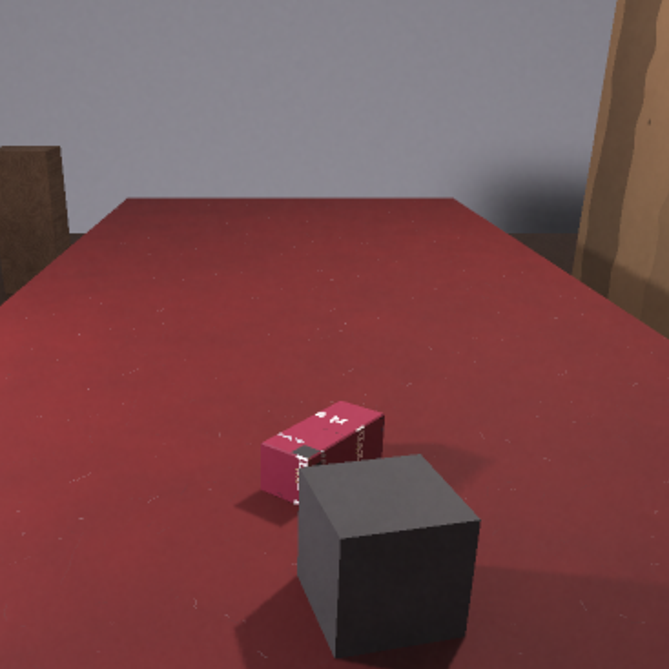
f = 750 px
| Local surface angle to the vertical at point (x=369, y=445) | 0° |
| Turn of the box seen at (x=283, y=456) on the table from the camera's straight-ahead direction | 34° |
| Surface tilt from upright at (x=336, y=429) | 89° |
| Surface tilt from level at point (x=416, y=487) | 0° |
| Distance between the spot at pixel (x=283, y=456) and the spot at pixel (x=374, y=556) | 11cm |
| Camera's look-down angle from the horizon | 18° |
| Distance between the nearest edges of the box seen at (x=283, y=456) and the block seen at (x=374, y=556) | 5cm |
